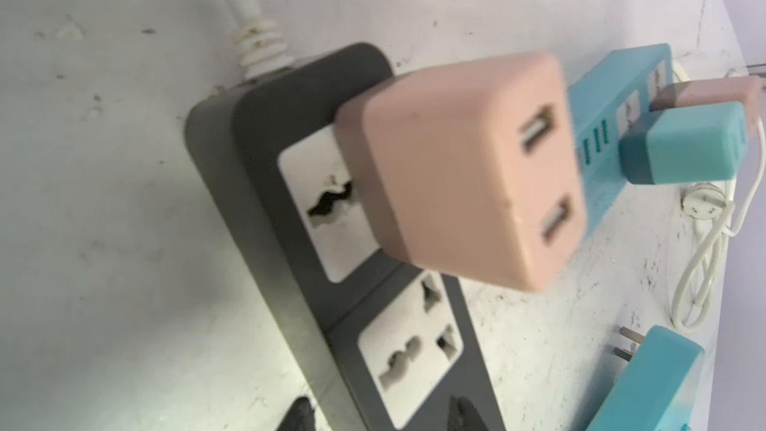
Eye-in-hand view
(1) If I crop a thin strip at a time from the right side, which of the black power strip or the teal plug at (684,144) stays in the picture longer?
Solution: The black power strip.
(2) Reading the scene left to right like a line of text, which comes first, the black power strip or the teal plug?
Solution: The black power strip.
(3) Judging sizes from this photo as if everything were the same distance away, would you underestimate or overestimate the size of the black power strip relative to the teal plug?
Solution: Overestimate.
